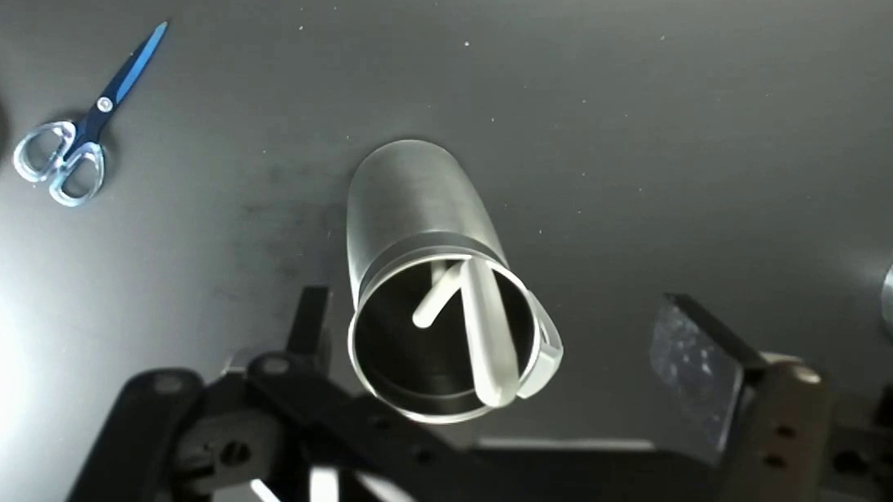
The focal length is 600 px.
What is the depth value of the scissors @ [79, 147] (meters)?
0.455 m
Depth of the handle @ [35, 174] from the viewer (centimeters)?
46.1 cm
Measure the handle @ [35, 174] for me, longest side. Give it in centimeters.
5.8 cm
